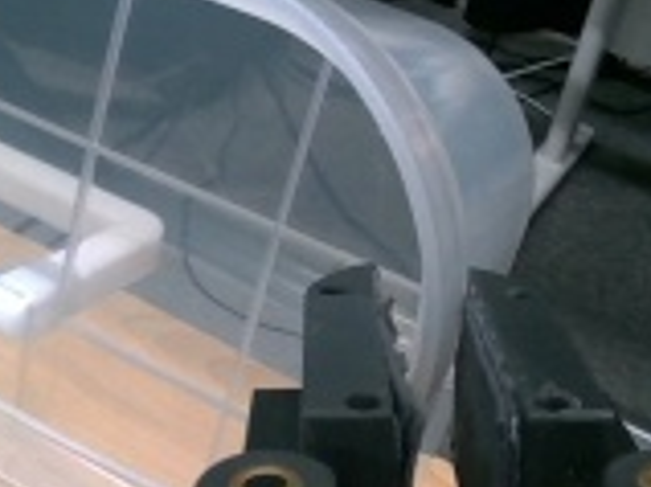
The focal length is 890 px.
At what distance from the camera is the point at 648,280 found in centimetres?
147.2

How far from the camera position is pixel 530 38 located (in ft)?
6.502

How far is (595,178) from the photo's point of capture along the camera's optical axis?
1.662m

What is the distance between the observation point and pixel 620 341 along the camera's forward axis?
136.6 centimetres

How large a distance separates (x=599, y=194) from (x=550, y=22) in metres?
0.533

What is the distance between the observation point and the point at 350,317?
103 millimetres

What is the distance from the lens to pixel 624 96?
1873 mm

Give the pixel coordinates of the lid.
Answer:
(382,96)

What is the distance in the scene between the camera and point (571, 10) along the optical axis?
1941mm

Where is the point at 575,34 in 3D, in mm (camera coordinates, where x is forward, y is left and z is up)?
(1971, -553, 460)

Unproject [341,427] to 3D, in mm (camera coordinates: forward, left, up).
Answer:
(79, -2, -17)

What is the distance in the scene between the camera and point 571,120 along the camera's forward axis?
5.201 ft
